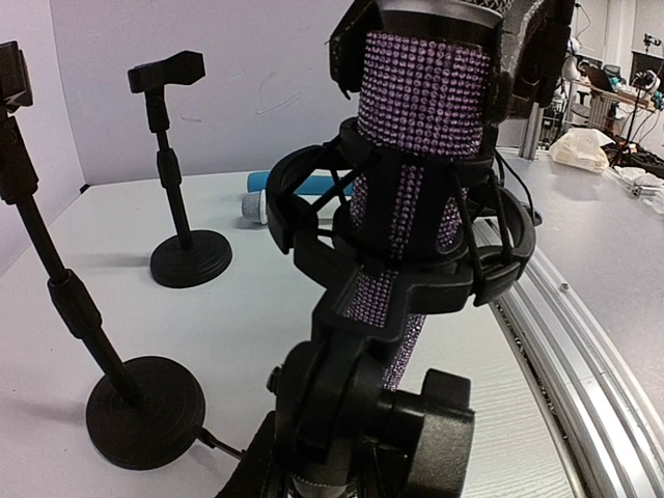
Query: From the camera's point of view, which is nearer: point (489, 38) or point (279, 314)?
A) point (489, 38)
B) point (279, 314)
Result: A
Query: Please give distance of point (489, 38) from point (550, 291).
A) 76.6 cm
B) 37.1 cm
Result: B
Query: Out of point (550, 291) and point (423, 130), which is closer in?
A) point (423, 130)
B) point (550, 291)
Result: A
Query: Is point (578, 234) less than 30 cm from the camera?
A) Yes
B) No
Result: B
